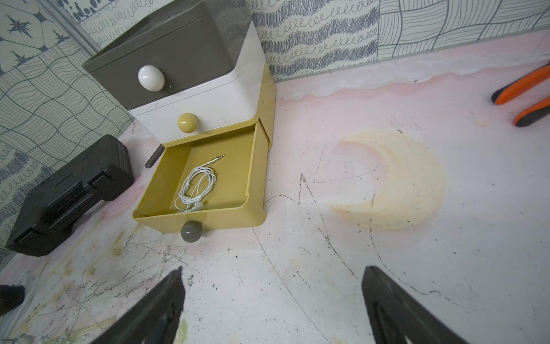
Please report the left/right offset of the mustard bottom drawer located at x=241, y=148 from the gripper. In inches, please. Positive means right.
-2.5
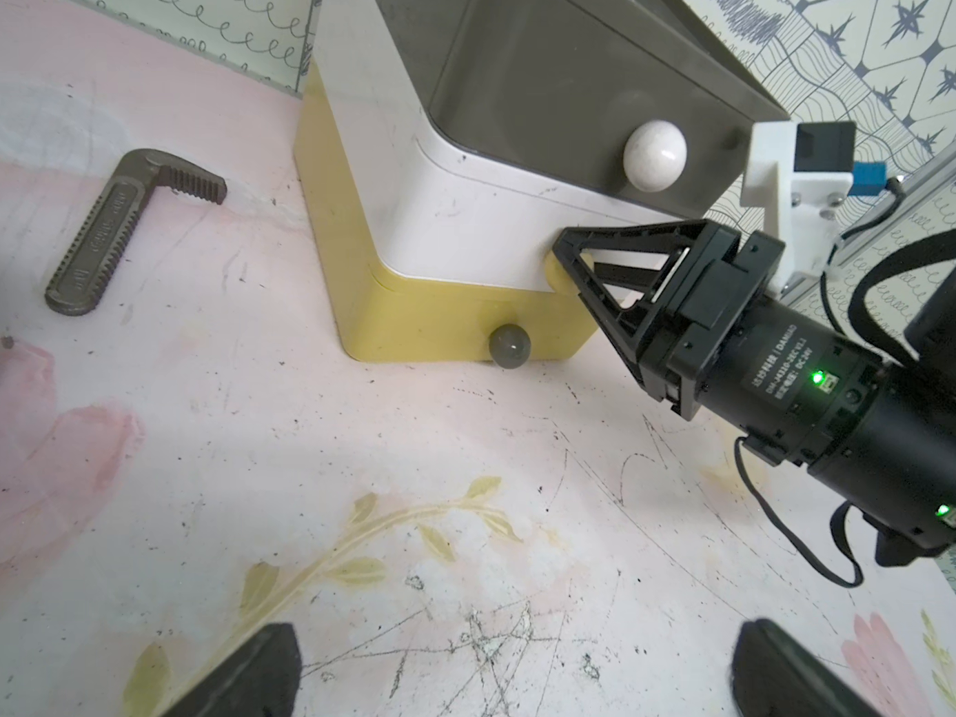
Please report the left/right offset of the grey wrench located at x=147, y=167 from the gripper. In inches, please. Positive means right.
-8.6
